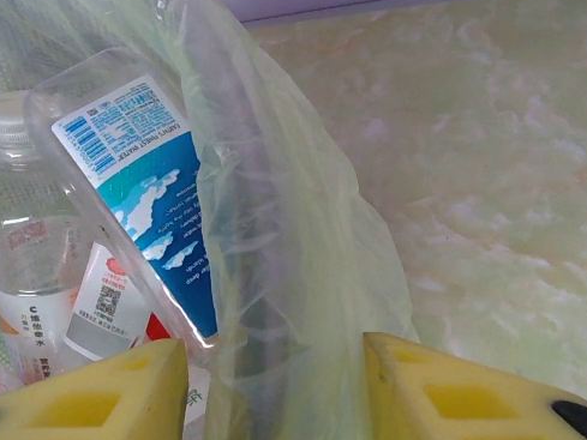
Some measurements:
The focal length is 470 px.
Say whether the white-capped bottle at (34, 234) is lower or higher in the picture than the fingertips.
Higher.
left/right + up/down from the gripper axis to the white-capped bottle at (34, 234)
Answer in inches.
Left by 4.4 in, down by 1.9 in.
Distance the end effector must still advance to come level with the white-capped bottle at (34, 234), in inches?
4.8 in.
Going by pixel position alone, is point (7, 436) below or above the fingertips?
Below.
